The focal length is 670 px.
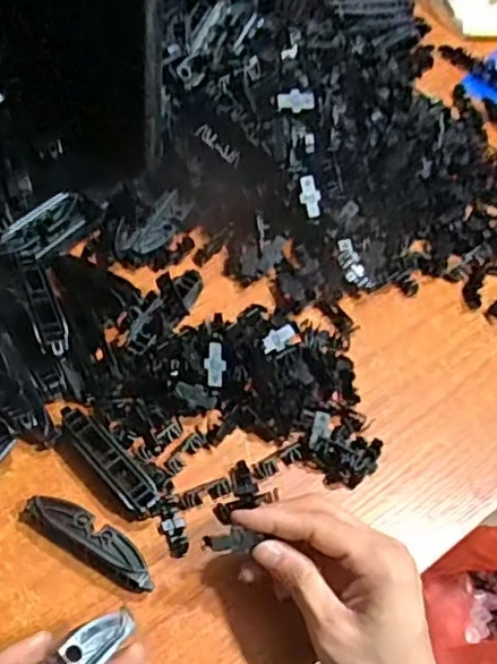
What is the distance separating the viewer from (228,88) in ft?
1.576

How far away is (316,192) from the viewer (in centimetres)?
47.4

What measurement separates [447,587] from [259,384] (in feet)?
2.072

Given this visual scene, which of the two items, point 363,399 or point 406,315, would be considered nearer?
point 363,399

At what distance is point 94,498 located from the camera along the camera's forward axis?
36.6 cm

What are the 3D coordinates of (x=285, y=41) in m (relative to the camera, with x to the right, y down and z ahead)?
(0.024, -0.208, 0.538)

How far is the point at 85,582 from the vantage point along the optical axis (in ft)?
1.102

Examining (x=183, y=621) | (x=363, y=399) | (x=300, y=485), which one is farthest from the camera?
(x=363, y=399)

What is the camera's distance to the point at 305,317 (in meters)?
0.456

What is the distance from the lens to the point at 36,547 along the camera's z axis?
344 millimetres

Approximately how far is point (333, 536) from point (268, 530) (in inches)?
1.22

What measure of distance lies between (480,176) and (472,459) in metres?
0.230

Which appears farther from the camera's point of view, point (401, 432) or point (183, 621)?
point (401, 432)

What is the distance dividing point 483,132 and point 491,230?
116 mm

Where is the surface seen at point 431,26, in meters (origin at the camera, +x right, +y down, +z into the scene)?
(0.160, -0.266, 0.673)

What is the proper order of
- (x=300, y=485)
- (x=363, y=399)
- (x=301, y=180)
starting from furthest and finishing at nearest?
(x=301, y=180) → (x=363, y=399) → (x=300, y=485)

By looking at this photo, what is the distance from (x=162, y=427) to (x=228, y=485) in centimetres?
5.2

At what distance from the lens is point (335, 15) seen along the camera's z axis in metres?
0.643

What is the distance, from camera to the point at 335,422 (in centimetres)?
40.9

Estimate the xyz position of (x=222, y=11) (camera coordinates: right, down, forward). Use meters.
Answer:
(-0.024, -0.250, 0.584)

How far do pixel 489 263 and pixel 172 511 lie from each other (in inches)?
11.38

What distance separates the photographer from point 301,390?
41.1 centimetres

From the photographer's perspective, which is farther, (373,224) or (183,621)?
(373,224)
